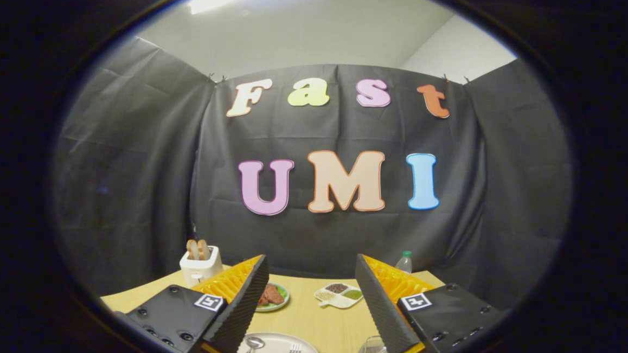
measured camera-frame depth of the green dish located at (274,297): 46.1cm
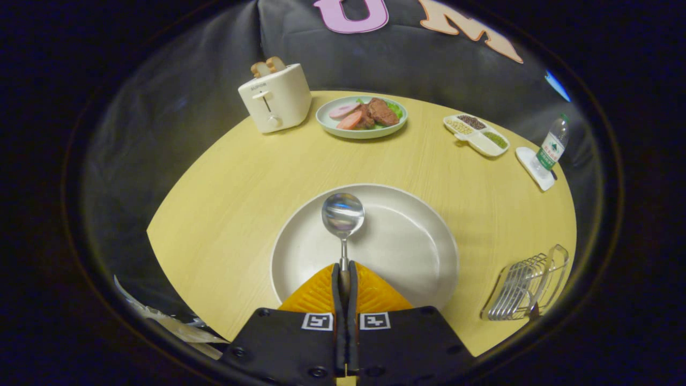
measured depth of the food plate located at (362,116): 34.0cm
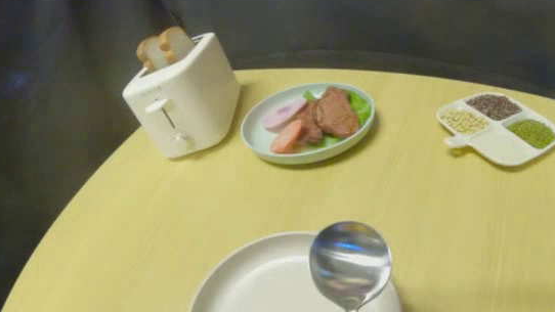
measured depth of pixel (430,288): 27.4cm
